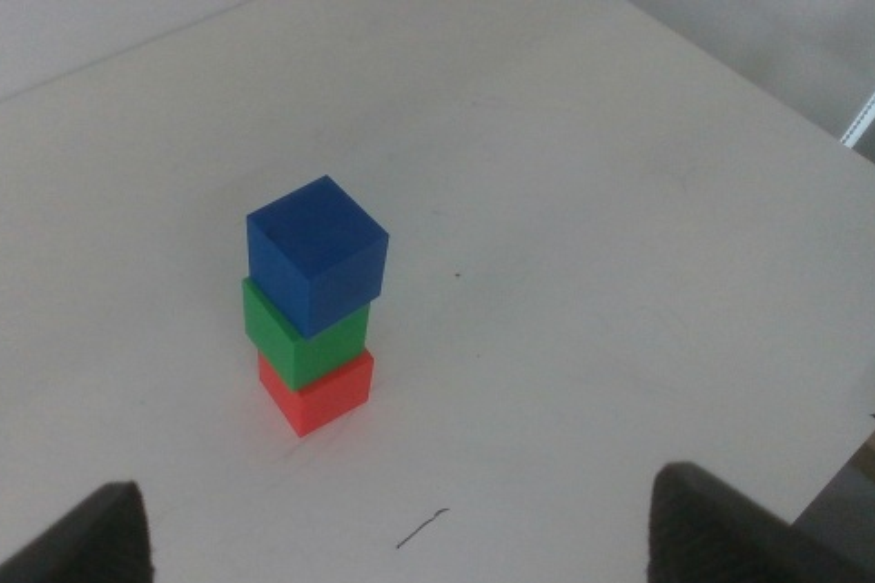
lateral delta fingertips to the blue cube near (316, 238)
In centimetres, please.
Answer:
3.4 cm left
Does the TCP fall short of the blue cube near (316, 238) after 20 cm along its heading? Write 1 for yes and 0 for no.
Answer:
1
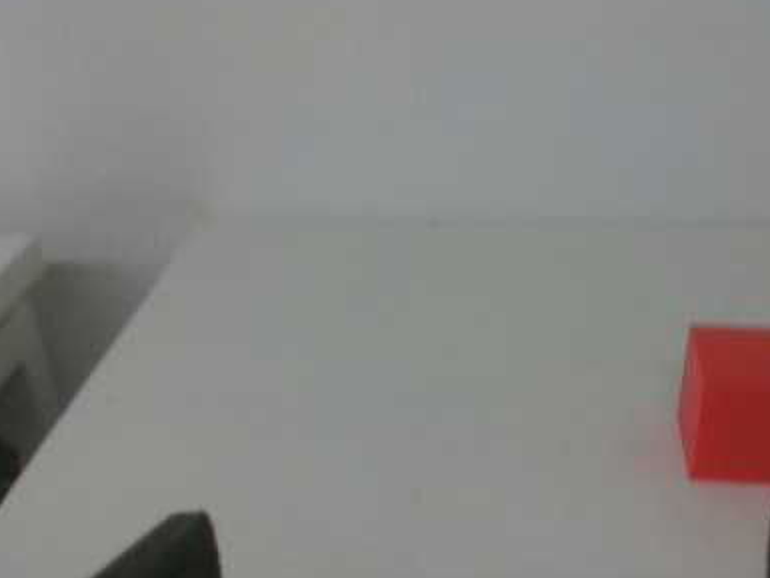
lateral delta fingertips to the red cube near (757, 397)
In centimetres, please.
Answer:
11.3 cm right
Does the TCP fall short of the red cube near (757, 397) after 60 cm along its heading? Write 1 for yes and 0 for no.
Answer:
0
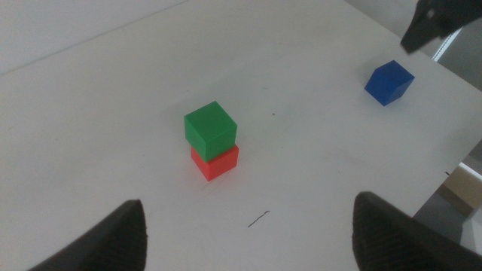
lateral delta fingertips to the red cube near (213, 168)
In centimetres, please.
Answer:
4.3 cm left
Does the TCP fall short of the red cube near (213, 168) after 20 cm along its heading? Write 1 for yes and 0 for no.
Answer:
1
